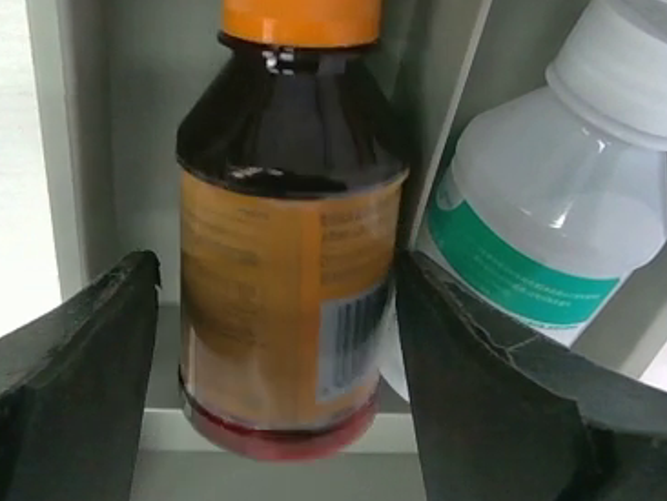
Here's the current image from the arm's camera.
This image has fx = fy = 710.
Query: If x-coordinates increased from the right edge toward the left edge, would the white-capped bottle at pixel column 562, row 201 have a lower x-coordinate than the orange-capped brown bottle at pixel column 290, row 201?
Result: yes
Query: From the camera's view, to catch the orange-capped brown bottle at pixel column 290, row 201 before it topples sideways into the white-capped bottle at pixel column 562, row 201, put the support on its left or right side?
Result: right
